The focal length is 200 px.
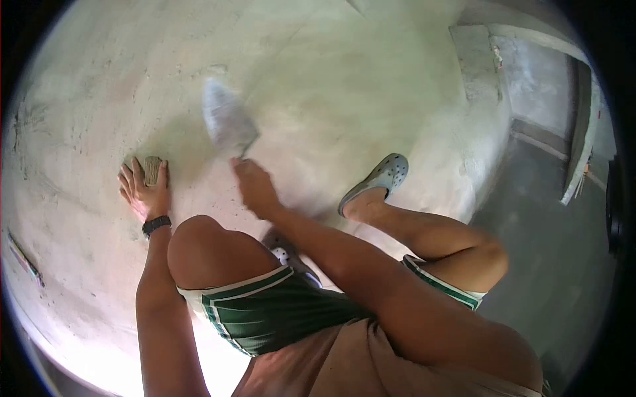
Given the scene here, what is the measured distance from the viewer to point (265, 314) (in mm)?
280

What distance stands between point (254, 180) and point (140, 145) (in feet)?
1.034

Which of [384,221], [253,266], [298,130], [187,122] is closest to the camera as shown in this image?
[253,266]

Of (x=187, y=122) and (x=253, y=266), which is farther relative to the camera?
(x=187, y=122)

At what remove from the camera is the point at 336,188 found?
2.087 ft

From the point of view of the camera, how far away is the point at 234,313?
261 millimetres

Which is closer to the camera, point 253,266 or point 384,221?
point 253,266

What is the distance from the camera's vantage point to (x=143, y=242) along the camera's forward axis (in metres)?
0.451

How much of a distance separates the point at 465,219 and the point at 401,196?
109.0 centimetres

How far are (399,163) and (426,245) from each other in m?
0.308

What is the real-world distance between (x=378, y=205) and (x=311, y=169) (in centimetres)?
22.1

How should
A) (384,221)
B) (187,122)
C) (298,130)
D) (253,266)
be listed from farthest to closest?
(384,221) > (298,130) > (187,122) > (253,266)

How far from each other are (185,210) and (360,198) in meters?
0.509

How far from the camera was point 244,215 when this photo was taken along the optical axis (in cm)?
54.9

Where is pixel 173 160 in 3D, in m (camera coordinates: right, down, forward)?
(-0.328, -0.112, 0.402)

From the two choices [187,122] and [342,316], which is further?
[187,122]

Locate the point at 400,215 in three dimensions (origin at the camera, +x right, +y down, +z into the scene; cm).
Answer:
(25.4, 2.6, 54.1)

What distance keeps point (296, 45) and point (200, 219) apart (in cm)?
45.4

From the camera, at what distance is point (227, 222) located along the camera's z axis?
53.3 cm

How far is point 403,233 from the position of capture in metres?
0.511

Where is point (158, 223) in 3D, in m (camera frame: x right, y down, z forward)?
(-0.343, 0.039, 0.366)

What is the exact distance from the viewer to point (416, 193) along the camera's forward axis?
0.853m

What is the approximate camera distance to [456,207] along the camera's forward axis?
1154mm
